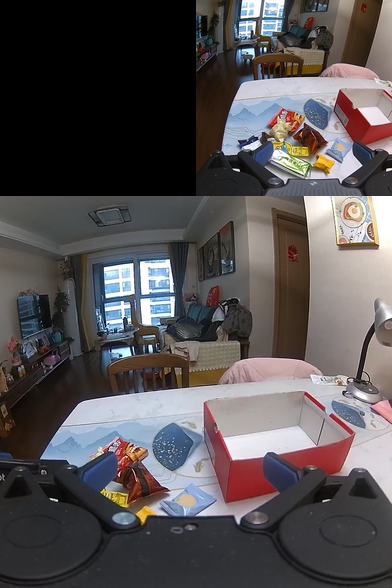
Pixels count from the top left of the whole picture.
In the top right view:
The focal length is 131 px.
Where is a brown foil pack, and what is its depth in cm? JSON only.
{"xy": [310, 138], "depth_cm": 36.7}
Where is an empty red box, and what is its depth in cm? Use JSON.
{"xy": [370, 113], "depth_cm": 58.7}
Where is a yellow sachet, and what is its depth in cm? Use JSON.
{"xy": [293, 150], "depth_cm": 35.7}
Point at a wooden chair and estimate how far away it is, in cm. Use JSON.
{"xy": [278, 58], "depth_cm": 102.7}
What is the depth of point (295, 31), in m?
3.388
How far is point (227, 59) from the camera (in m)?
2.856
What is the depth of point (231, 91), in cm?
177.4
